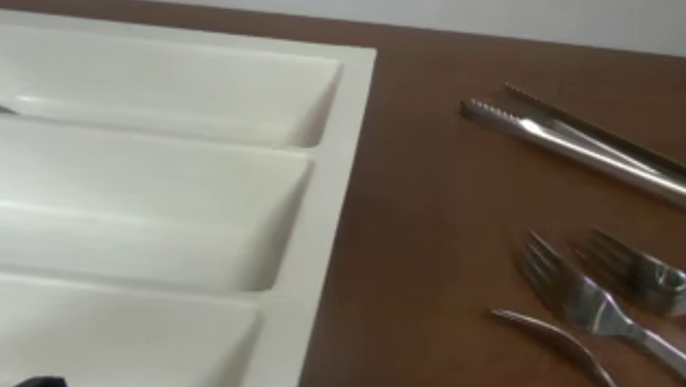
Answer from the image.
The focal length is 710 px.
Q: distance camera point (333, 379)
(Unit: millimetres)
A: The camera is 297 mm from point (333, 379).
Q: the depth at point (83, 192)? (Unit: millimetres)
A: I'd say 367 mm.
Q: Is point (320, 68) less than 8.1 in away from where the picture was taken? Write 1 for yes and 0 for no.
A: 0
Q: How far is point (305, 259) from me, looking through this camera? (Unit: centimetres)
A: Around 27.8 cm.
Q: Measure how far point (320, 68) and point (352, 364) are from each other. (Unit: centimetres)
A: About 19.3 cm, straight-line.
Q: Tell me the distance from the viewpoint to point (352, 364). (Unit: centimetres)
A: It's 30.4 cm away.
